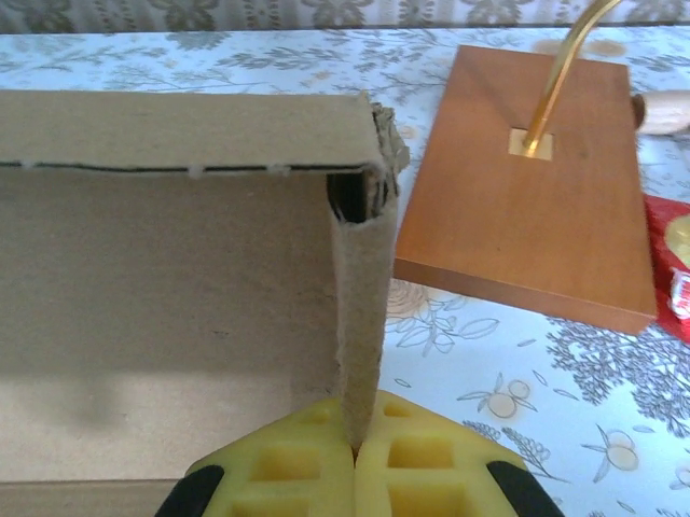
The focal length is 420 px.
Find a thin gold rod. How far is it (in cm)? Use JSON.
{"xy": [571, 45], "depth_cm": 20.1}
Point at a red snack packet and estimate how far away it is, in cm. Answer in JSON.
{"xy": [672, 275], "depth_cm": 18.9}
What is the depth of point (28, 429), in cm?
12.5
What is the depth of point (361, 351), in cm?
6.1
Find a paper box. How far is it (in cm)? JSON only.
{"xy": [178, 298], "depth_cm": 9.9}
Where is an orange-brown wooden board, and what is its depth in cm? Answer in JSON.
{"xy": [542, 236], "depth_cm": 21.0}
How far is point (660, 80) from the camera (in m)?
0.32
